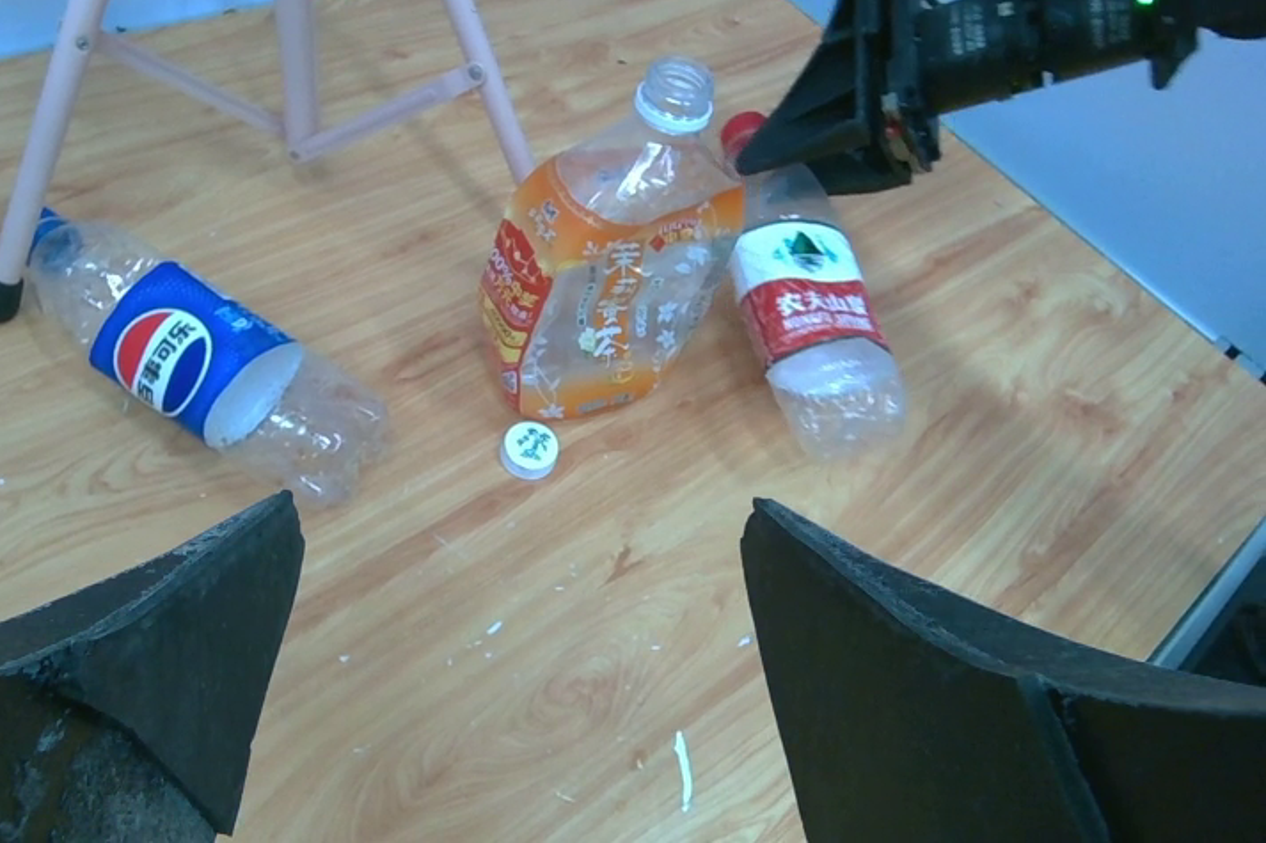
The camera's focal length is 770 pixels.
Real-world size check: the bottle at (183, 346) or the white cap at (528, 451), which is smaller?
The white cap.
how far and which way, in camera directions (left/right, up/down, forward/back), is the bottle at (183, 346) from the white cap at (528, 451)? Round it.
Left: 16 cm, up: 5 cm, back: 5 cm.
